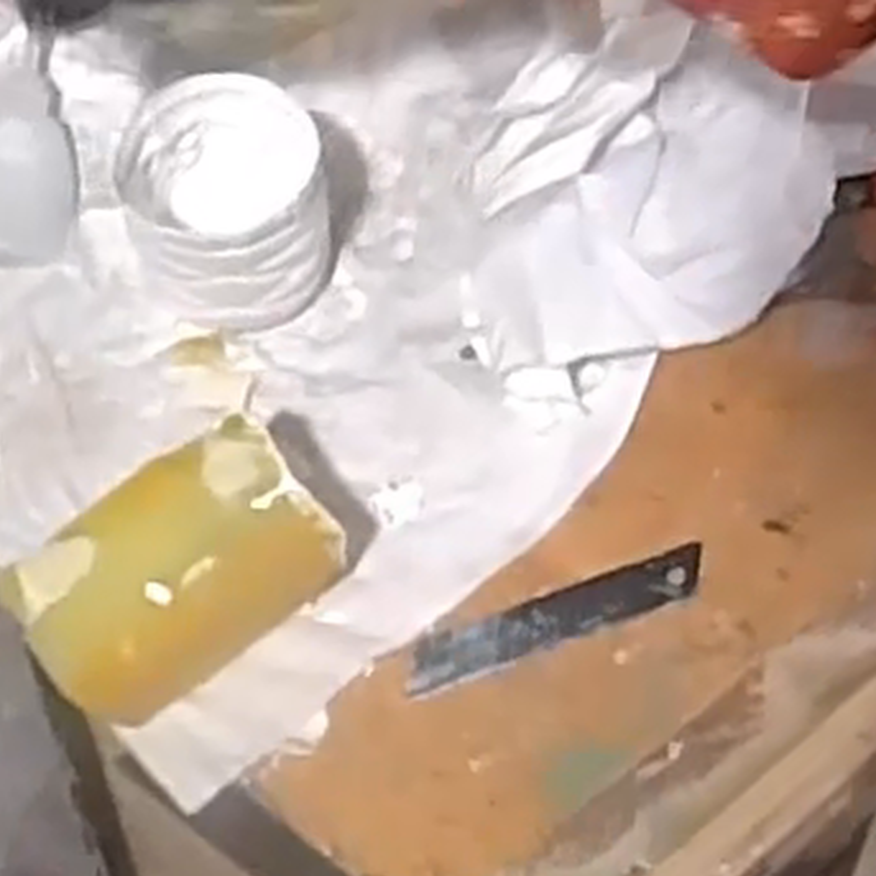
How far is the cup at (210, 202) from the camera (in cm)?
50.9
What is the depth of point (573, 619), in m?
0.48
